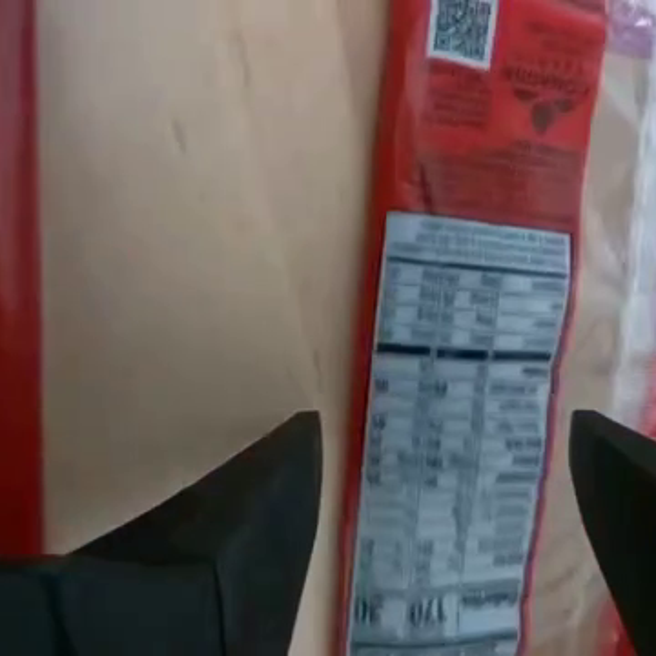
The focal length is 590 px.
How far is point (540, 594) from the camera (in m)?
0.133
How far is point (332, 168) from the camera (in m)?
0.109
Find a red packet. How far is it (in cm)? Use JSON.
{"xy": [496, 61], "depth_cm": 11.1}
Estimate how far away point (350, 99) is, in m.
0.109
